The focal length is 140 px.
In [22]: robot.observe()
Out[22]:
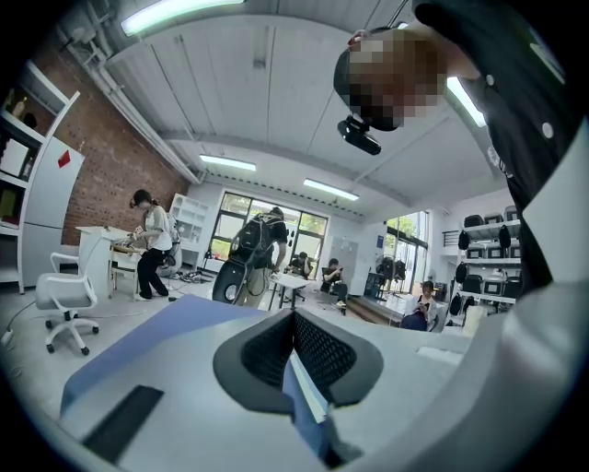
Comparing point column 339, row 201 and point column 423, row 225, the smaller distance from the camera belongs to point column 339, row 201.
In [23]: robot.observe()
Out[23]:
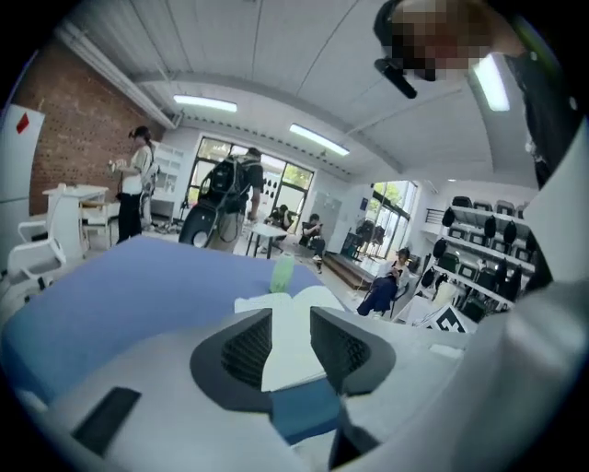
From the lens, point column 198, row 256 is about 0.48 meters away.
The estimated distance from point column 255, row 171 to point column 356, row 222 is 4.71 meters.
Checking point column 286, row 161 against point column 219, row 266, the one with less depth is point column 219, row 266.
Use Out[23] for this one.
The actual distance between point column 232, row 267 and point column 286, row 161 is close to 4.46 meters.
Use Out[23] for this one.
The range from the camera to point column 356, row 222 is 5.02 meters.
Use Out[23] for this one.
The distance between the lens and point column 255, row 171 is 1.16 meters.
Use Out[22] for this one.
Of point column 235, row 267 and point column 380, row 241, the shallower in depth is point column 235, row 267.
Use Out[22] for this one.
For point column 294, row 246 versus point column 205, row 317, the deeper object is point column 294, row 246.
